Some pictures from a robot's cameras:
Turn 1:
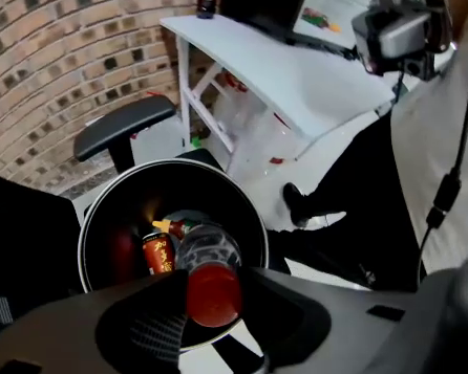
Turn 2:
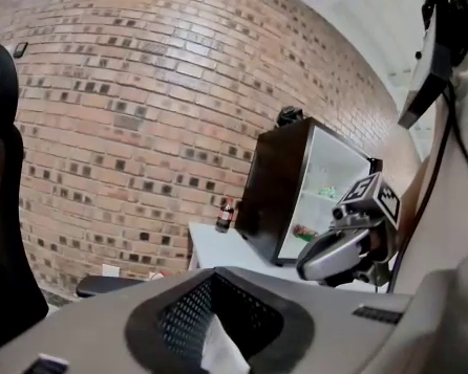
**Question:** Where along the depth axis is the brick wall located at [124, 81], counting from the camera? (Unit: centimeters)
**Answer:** 49.4 cm.

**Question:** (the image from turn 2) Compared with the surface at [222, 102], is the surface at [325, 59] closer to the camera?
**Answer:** No.

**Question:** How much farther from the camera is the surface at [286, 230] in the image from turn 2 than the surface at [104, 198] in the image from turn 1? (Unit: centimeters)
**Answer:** 29.8 cm.

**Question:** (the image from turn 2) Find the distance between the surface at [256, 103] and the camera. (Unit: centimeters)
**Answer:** 72.3 cm.

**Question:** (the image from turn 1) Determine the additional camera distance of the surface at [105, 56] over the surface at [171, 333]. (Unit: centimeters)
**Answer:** 26.4 cm.

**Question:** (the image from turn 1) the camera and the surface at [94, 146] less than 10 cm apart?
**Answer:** No.

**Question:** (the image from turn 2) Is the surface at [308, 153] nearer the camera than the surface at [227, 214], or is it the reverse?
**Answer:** The surface at [308, 153].

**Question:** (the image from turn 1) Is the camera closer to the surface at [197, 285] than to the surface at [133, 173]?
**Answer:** Yes.

